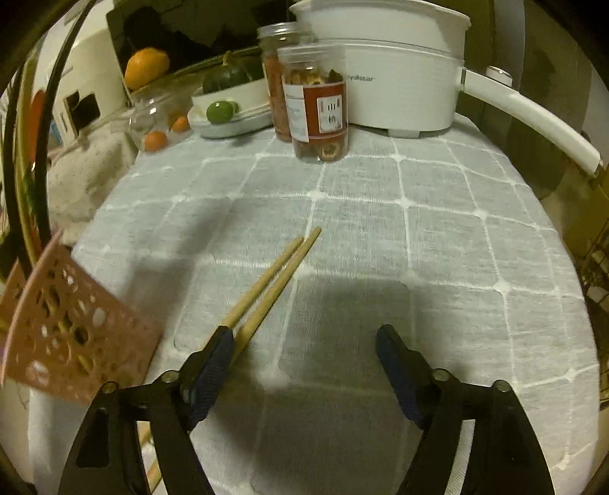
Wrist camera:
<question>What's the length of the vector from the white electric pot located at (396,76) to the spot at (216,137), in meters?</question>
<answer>They're about 0.243 m apart.</answer>
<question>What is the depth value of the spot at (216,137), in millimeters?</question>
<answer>275 mm from the camera.</answer>
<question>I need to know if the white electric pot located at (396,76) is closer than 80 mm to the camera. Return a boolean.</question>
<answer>False</answer>
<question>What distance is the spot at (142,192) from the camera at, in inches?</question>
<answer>Close to 9.1 in.</answer>
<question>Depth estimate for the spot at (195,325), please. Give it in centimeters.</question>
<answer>13.2 cm, roughly.</answer>
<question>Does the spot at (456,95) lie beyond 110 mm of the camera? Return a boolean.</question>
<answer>True</answer>
